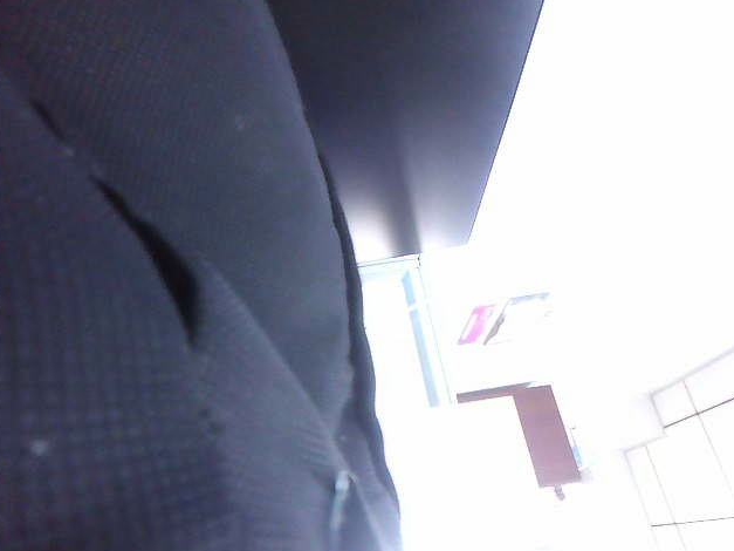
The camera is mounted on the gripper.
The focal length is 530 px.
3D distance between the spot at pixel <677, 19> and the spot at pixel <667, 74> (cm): 10.8
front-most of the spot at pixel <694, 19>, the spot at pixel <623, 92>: spot at pixel <694, 19>
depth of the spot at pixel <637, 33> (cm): 68.9
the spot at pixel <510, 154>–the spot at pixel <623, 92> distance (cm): 20.1
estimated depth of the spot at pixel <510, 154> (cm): 93.8
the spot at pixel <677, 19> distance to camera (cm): 67.2
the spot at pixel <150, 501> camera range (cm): 6.3
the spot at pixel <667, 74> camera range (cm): 76.5
